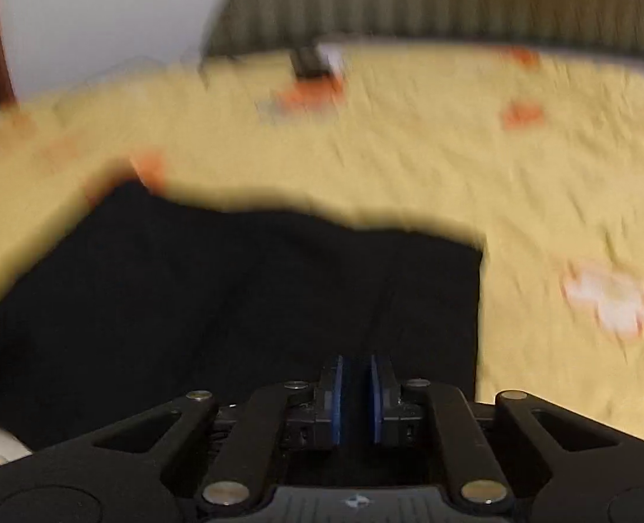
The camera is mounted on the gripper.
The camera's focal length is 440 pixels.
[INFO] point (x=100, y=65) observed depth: 115 cm.
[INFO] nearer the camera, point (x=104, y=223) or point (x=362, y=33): Point (x=104, y=223).
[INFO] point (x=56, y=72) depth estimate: 116 cm.
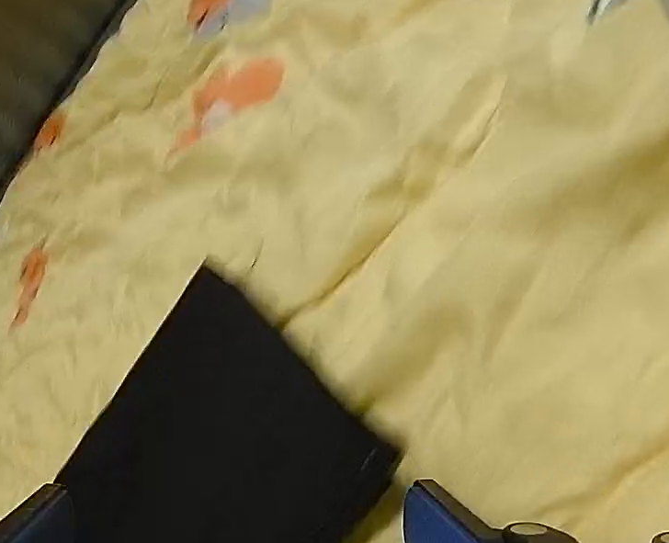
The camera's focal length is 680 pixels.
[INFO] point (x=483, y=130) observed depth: 20 cm.
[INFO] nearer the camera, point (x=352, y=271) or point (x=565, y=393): Point (x=565, y=393).
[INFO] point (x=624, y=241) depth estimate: 15 cm.
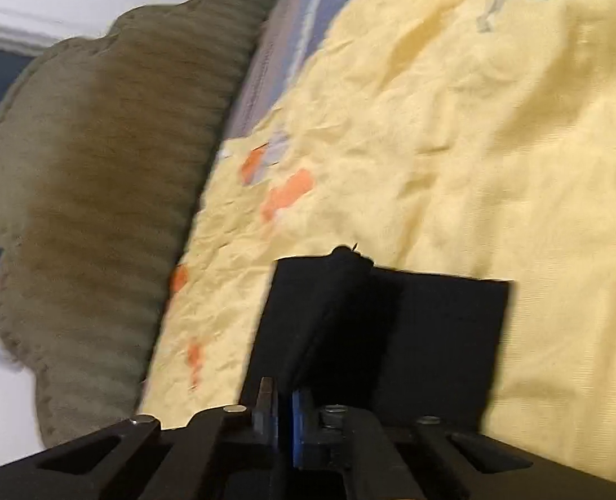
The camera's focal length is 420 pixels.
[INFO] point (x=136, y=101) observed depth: 128 cm.
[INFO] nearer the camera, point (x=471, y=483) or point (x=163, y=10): Point (x=471, y=483).
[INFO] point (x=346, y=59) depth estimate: 34 cm.
